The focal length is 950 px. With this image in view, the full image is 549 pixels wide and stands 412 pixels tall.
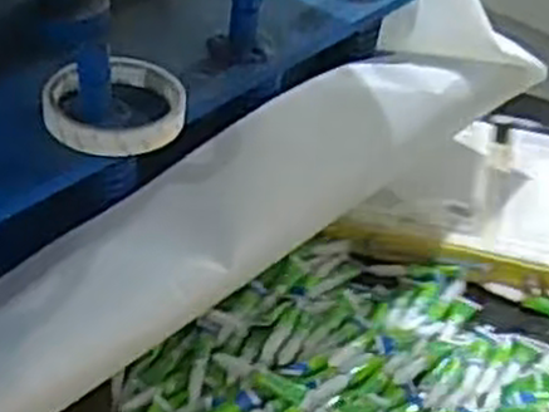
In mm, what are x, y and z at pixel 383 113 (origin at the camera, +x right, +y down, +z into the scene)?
(80, -68, 742)

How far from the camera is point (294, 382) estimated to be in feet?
2.329

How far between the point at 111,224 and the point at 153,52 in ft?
0.513

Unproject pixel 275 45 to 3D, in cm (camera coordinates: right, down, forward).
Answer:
(-0.1, -11.2, 69.5)

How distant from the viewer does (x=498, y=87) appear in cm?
86.8

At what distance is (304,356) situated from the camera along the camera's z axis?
734mm

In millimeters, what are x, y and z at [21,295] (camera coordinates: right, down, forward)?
(-151, 53, 555)

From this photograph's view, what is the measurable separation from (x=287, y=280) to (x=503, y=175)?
0.815ft

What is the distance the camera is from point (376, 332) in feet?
2.546

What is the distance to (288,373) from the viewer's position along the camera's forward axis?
71.7 centimetres

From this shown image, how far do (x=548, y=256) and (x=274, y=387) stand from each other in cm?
27.8

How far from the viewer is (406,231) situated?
2.832ft

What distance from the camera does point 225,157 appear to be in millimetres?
641

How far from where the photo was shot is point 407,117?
0.759 metres

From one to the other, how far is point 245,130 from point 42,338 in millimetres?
205

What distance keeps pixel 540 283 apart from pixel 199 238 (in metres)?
0.359

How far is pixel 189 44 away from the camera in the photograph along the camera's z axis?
693 mm
